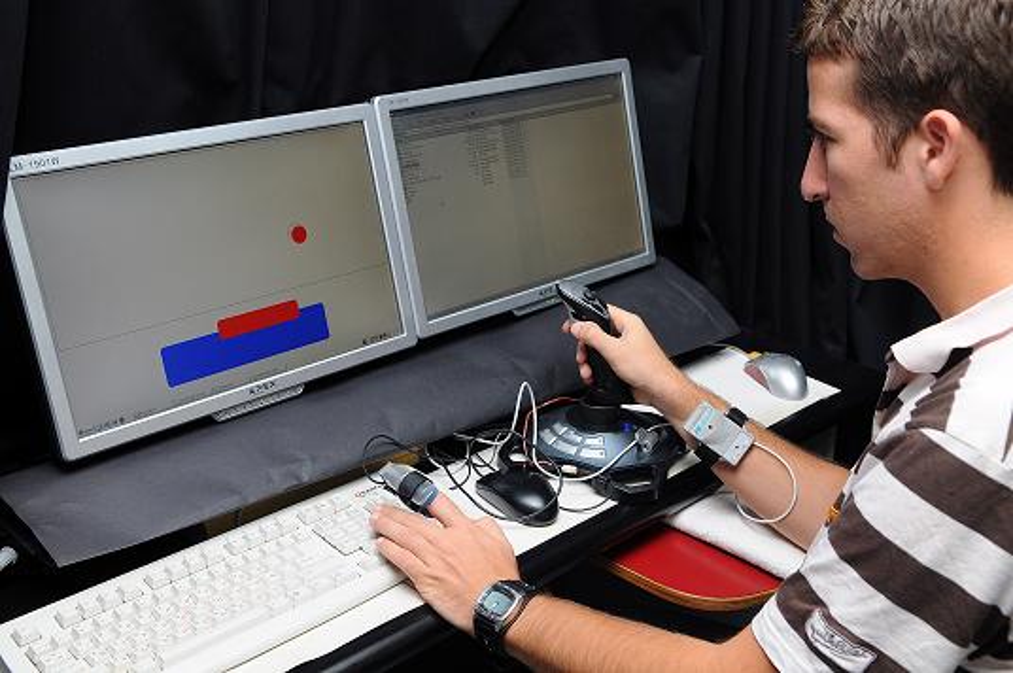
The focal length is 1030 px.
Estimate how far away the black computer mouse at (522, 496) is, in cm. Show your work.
Opposite edges: (475, 483), (558, 507)
Real span: about 9.7 cm
Span in the image = sqrt((558 - 475)^2 + (507 - 483)^2) = 86 px
Depth = focal length * real span / span in the image = 1030 * 9.7 / 86 = 116.2 cm
